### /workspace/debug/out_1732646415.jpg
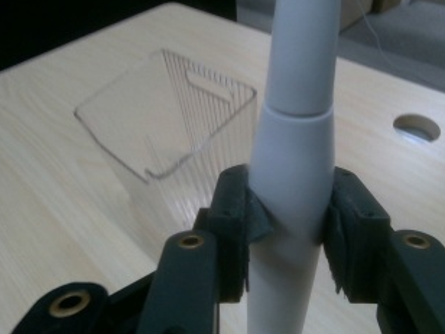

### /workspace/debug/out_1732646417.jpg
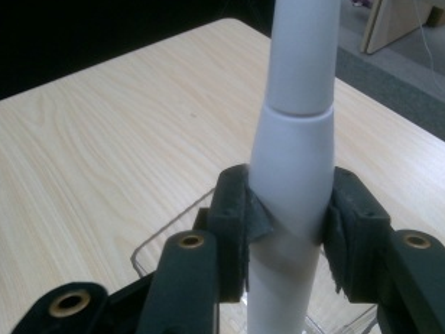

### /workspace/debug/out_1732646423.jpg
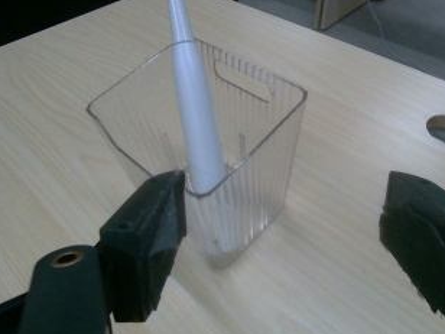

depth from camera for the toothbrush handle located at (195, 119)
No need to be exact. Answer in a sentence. The depth at the toothbrush handle located at (195, 119) is 0.21 m.
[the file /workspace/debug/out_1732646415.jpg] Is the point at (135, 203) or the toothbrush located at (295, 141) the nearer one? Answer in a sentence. Depth-wise, of the point at (135, 203) and the toothbrush located at (295, 141), the nearer is the toothbrush located at (295, 141).
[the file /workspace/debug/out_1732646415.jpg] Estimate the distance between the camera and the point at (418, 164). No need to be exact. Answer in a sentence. By my estimate, the point at (418, 164) is 0.30 m from the camera.
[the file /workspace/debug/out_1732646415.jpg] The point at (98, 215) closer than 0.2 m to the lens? nope
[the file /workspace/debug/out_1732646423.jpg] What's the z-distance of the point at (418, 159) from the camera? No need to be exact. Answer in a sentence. Relative to the camera, the point at (418, 159) sits at a depth of 0.28 m.
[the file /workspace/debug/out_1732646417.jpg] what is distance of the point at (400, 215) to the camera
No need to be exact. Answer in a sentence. Measured from the camera, the point at (400, 215) is 0.29 m away.
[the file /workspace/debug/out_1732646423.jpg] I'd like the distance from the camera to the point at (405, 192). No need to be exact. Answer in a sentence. The range from the camera to the point at (405, 192) is 0.08 m.
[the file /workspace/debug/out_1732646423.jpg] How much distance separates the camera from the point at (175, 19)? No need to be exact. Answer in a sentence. From where the picture was taken, the point at (175, 19) is about 0.22 m away.
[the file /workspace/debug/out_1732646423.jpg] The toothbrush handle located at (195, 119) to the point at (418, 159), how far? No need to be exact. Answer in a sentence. A string stretched from the toothbrush handle located at (195, 119) to the point at (418, 159) would measure 0.22 m.
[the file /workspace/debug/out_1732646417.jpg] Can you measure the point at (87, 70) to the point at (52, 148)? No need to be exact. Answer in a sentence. The direct distance between the point at (87, 70) and the point at (52, 148) works out to 0.15 m.
